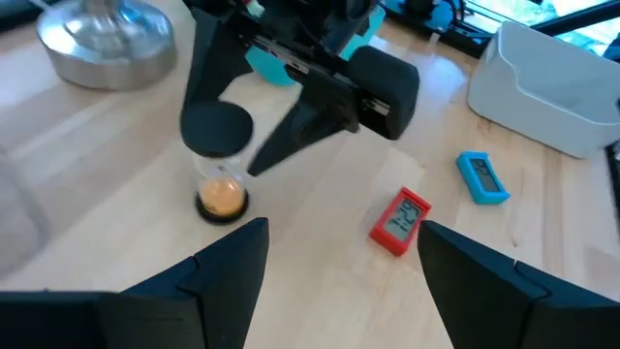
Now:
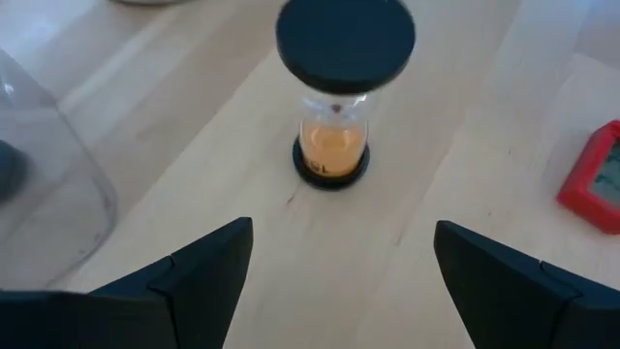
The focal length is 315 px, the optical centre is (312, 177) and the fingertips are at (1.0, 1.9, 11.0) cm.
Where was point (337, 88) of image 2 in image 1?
[213, 154]
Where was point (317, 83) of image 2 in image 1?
[201, 151]
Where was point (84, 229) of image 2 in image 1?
[14, 248]
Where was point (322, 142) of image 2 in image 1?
[212, 190]
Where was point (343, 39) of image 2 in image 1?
[219, 129]
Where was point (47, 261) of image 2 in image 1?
out of view
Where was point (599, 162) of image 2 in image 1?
[392, 211]
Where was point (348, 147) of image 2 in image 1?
[231, 194]
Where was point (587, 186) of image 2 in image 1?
[385, 226]
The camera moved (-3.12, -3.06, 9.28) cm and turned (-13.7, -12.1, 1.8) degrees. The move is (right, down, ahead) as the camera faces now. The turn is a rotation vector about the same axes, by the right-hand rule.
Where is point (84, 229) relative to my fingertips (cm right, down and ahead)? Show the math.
In image 1: (14, 248)
Lens distortion: small
Without the rotation = (14, 248) rotated by (13.7, 12.1, -1.8) degrees = (126, 173)
Disparity in y = 173 - 229 = -56 px
Pixels from centre = 173 - 177 = -4 px
Depth = (focal length × move down - pixels from centre × move ahead) / disparity = (315 × (-3.06) - (-4) × 9.28) / (-56) = (-963.9 - (-37.12)) / (-56) = -926.78 / (-56) = 16.5 cm
Right of the camera ≈ -12.1 cm
Down from the camera ≈ 2.8 cm
Offset = (right, down, depth) - fingertips = (-12.1, 2.8, 16.5) - (1.0, 1.9, 11.0) = (-13.1, 0.9, 5.5) cm
Would closing now pinch that exact spot? no
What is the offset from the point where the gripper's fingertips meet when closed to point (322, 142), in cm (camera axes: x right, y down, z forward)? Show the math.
In image 1: (212, 190)
Lens distortion: small
Without the rotation = (212, 190) rotated by (13.7, 12.1, -1.8) degrees = (280, 117)
Disparity in x = 280 - 322 = -42 px
Pixels from centre = 280 - 312 = -32 px
Depth = (focal length × move right - pixels from centre × move ahead) / disparity = (315 × (-3.12) - (-32) × 9.28) / (-42) = (-982.8 - (-296.96)) / (-42) = -685.84 / (-42) = 16.3 cm
Right of the camera = (x - centre x) × depth / focal length = (322 - 312) × 16.3 / 315 = 0.5 cm
Down from the camera = (y - centre y) × depth / focal length = (142 - 177) × 16.3 / 315 = -1.8 cm
Offset = (right, down, depth) - fingertips = (0.5, -1.8, 16.3) - (1.0, 1.9, 11.0) = (-0.5, -3.7, 5.3) cm
Would closing now pinch that exact spot? no
